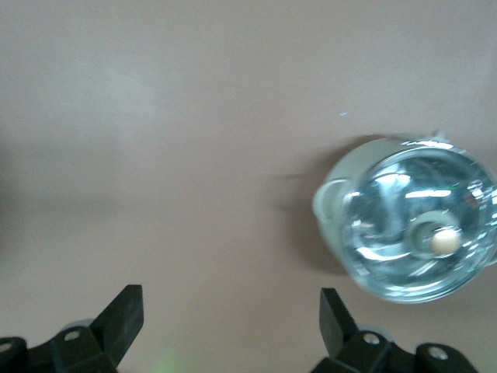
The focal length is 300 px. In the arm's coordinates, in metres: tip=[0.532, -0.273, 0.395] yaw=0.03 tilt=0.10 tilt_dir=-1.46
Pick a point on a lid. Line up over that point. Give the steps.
Lid: pixel (449, 221)
Going straight down, the gripper lands at: (243, 182)
Gap right in the picture ≈ 0.271 m
Gap up in the picture ≈ -0.029 m
Picture right, in the arm's axes = (cos(yaw), sin(yaw)) = (cos(0.03), sin(0.03)) = (1.000, 0.030)
Picture up, in the arm's axes = (-sin(yaw), cos(yaw)) = (-0.030, 1.000)
Move = gap right × picture right + gap up × picture up = 0.271 × (1.000, 0.030) + (-0.029) × (-0.030, 1.000) = (0.272, -0.021) m
Target = tip + move = (0.532, -0.273) + (0.272, -0.021) = (0.804, -0.294) m
Length of the move = √(0.272² + (-0.021)²) = 0.273 m
Lined up before moving (within 0.02 m)? 0.273 ≥ 0.02, so no
